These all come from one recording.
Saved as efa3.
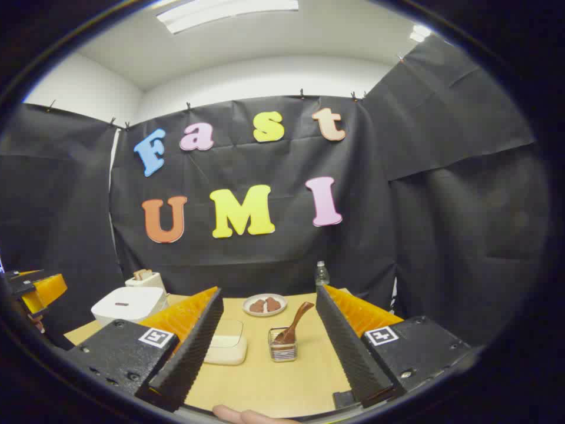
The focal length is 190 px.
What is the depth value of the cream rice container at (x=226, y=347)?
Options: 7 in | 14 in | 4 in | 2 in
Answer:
14 in
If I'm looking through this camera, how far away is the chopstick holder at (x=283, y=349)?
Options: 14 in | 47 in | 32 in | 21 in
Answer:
14 in
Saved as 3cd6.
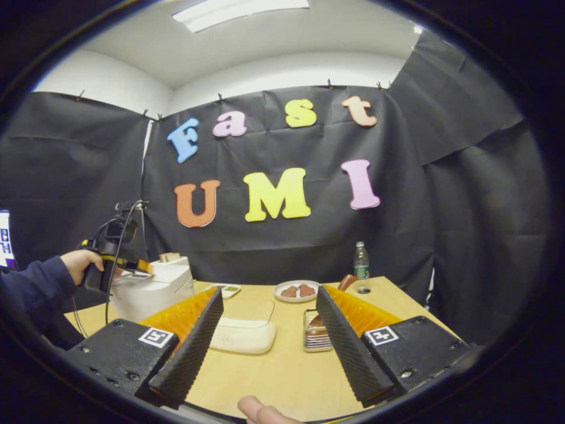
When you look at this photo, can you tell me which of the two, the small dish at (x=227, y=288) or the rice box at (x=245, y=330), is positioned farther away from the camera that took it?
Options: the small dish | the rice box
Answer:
the small dish
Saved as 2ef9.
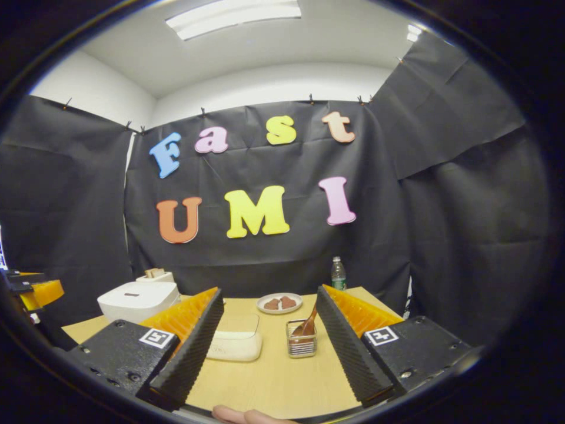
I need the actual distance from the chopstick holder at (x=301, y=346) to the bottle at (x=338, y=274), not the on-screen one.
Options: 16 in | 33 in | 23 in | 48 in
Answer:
16 in
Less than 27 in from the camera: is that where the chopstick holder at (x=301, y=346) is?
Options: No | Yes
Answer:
Yes
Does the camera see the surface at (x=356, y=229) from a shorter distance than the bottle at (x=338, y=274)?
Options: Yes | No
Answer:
No
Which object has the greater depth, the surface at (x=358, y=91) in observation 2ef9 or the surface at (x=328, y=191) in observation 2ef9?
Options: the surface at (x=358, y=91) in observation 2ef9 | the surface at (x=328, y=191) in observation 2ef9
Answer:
the surface at (x=358, y=91) in observation 2ef9
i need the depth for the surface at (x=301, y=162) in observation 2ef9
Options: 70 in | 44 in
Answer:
44 in
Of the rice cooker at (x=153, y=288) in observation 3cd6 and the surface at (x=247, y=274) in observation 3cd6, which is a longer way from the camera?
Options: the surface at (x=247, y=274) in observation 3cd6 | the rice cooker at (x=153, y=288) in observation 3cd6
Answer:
the surface at (x=247, y=274) in observation 3cd6
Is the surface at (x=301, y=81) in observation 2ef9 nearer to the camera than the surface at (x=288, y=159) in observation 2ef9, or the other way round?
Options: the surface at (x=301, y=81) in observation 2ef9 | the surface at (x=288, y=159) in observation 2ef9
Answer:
the surface at (x=288, y=159) in observation 2ef9
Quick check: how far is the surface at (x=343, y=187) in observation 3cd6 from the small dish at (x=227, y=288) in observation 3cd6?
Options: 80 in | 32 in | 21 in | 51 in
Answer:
32 in
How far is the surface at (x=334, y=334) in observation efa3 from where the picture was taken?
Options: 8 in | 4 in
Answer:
4 in
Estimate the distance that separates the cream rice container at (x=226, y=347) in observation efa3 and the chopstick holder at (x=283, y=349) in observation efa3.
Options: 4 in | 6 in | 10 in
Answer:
6 in
